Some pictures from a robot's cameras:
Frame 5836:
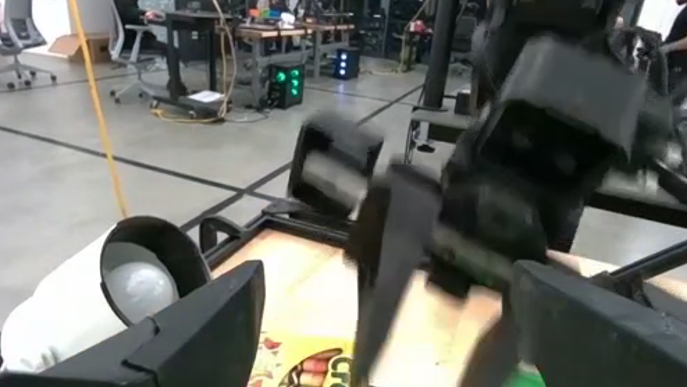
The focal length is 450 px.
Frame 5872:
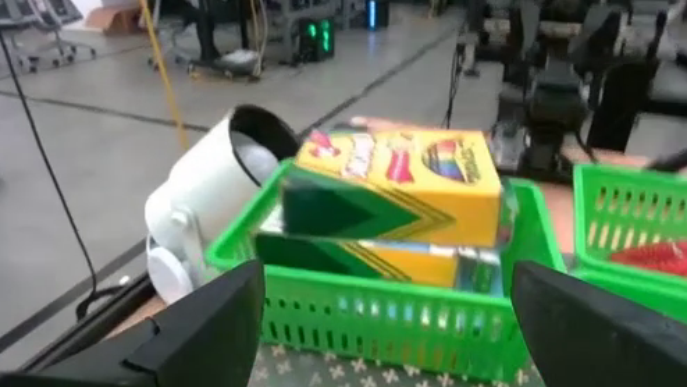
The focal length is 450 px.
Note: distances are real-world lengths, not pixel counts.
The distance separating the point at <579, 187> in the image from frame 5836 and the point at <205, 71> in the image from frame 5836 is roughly 536.8 centimeters.
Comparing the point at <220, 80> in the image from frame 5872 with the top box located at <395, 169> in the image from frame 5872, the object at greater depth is the point at <220, 80> in the image from frame 5872.
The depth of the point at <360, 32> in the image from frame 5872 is 603.6 centimeters.
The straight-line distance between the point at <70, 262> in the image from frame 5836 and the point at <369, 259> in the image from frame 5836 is 27.5 centimeters.
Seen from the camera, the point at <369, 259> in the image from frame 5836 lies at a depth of 19.3 centimeters.
